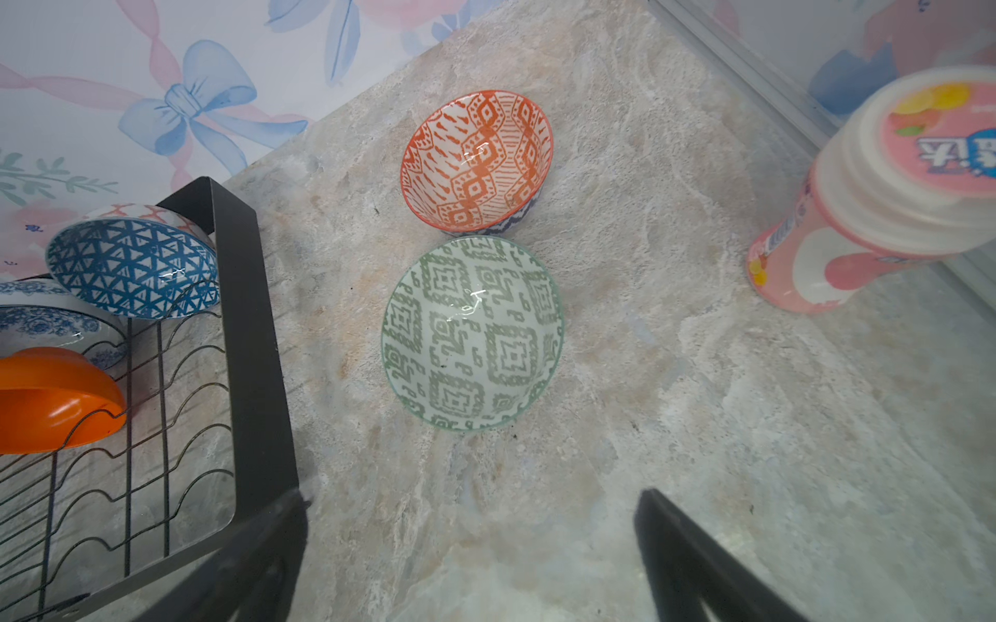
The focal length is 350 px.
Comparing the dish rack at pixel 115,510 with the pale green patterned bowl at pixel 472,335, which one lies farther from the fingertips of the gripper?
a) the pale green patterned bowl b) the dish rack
b
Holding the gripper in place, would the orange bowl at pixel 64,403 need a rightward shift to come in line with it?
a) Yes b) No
a
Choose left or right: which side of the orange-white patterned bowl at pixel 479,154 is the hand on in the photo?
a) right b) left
b
